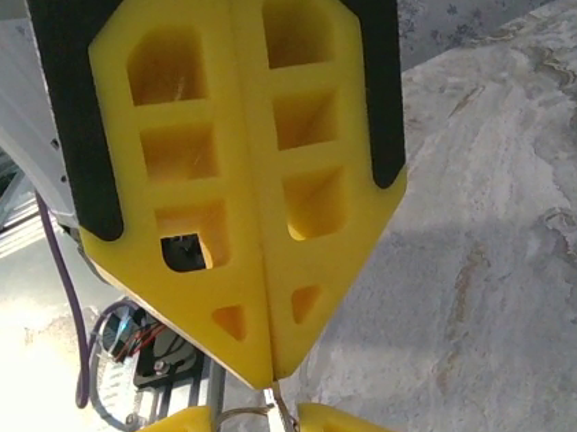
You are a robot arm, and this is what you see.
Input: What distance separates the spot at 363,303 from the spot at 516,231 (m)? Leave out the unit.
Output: 0.12
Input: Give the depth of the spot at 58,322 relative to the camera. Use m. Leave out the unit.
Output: 0.62
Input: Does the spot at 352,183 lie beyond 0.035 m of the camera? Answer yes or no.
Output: yes
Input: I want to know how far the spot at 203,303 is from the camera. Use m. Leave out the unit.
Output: 0.08
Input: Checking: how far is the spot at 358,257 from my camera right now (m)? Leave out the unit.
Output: 0.09
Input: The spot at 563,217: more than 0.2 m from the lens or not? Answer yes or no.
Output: yes
